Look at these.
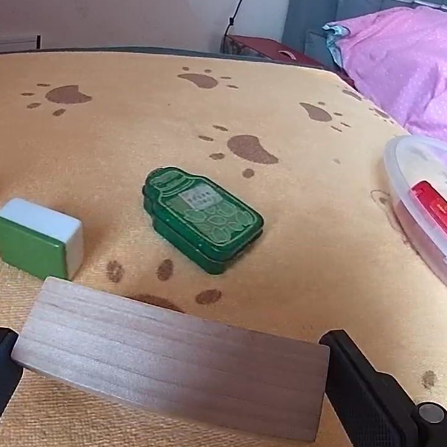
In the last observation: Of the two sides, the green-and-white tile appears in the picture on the left.
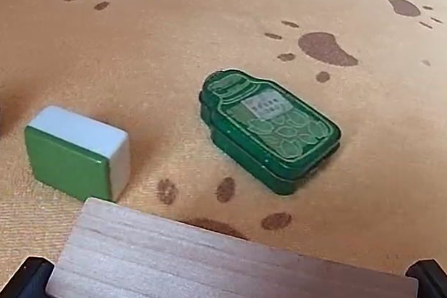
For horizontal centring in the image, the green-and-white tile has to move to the right.
